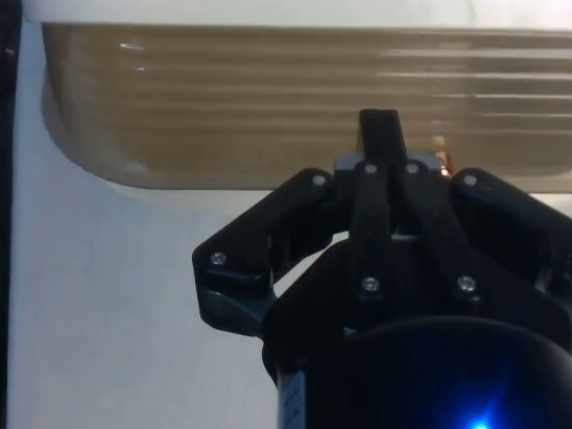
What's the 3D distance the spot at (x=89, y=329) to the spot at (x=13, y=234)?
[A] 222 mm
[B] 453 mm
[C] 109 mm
C
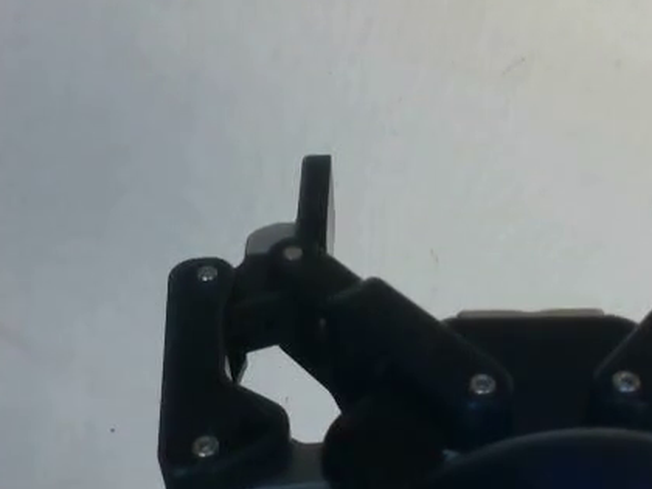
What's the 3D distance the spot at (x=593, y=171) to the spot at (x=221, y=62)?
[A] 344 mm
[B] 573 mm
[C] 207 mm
C
